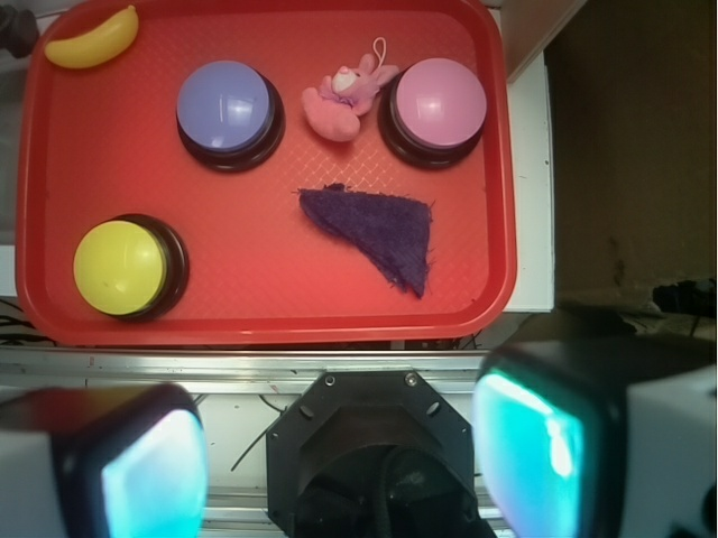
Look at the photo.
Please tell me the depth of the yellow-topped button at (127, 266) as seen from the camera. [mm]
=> 258 mm.
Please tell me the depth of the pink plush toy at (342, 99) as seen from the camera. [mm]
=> 281 mm.
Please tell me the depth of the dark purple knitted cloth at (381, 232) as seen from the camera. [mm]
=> 291 mm.
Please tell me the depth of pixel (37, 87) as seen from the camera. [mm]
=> 293 mm.
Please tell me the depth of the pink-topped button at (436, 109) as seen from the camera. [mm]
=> 282 mm.
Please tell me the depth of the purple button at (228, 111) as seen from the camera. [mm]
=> 271 mm.
